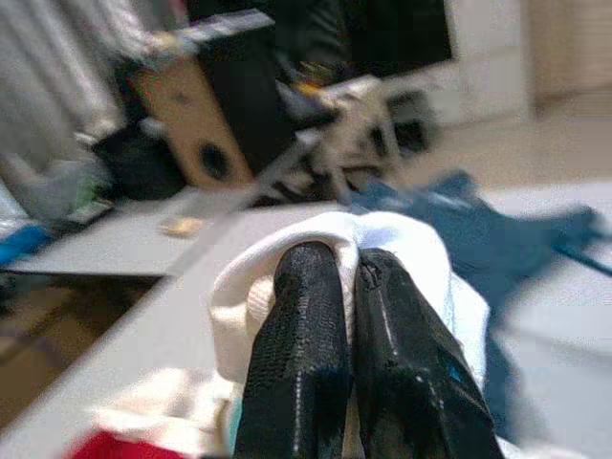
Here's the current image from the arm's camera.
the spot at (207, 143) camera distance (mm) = 968
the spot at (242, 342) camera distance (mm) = 103
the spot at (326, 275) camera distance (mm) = 76
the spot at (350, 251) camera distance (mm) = 87
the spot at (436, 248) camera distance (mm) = 118
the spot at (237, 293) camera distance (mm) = 103
